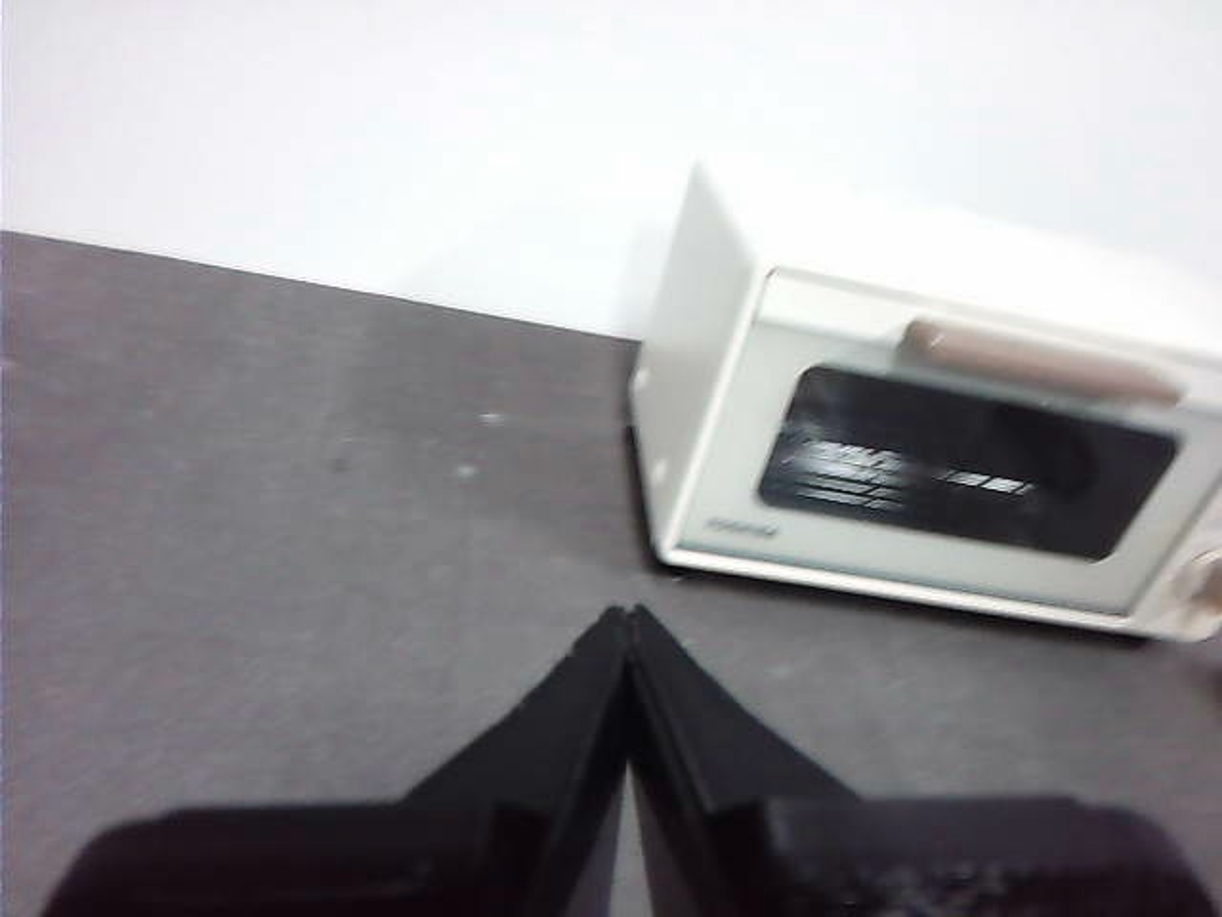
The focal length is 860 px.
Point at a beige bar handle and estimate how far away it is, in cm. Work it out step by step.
Pixel: (944, 344)
Edge pixels: (904, 335), (1182, 394)
Apparent span = sqrt((1182 - 904)**2 + (394 - 335)**2) = 284 px
Real span ~ 13.6 cm
Distance from the camera = focal length * real span / apparent span = 860 * 13.6 / 284 = 41.2 cm
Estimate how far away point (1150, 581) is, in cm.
51.6
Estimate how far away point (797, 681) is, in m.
0.464
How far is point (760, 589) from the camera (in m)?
0.525
